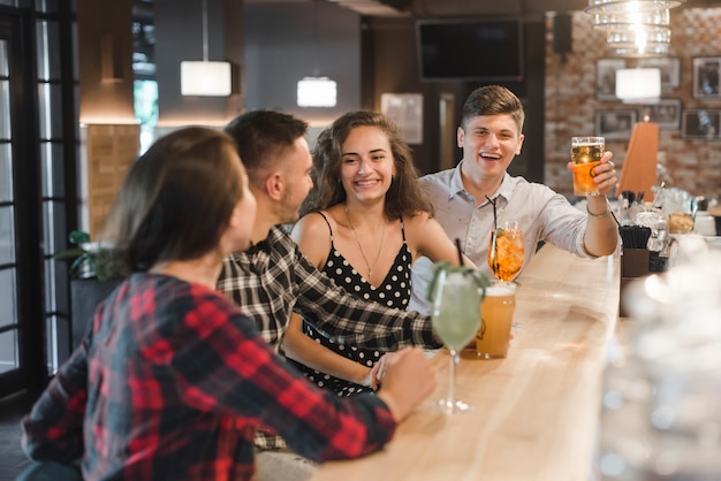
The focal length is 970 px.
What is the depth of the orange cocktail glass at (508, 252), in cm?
255.5
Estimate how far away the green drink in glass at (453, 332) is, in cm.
171.1
